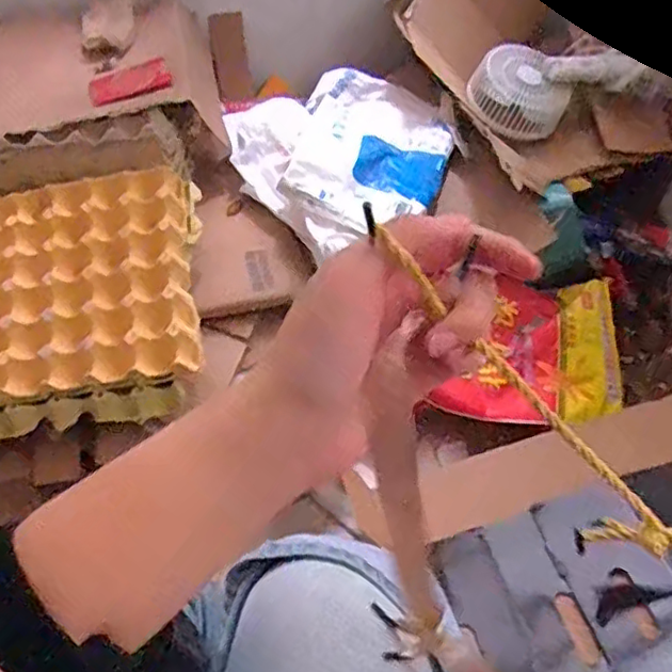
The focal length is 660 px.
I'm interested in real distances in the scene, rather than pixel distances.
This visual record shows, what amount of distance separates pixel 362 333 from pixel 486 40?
98.9 centimetres

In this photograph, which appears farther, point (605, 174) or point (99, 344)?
point (605, 174)

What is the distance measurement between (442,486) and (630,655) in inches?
14.92

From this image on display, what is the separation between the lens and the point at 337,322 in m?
0.262

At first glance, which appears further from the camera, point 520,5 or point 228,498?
point 520,5

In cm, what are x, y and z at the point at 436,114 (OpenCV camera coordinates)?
(16.6, -36.4, 109.1)

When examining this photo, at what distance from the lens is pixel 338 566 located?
44.3cm

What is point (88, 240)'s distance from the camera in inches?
33.28

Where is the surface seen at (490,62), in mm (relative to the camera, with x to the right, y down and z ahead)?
(248, -440, 1066)

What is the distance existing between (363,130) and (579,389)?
521mm

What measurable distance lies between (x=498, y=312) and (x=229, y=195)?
1.497ft

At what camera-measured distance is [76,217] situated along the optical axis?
857 millimetres

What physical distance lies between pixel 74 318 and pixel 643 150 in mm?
901

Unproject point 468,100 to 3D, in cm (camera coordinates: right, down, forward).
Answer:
(21.7, -38.3, 108.2)

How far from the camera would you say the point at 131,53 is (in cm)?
99.1

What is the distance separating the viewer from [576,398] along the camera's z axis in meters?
1.009

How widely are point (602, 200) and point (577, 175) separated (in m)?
0.055

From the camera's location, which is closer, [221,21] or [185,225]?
[185,225]

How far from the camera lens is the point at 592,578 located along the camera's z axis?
2.558ft

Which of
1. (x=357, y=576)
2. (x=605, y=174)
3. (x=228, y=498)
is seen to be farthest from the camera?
(x=605, y=174)

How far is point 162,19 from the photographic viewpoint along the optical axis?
98.9cm

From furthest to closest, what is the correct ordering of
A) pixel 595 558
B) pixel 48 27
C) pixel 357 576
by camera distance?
pixel 48 27
pixel 595 558
pixel 357 576

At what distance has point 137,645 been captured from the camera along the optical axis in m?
0.260
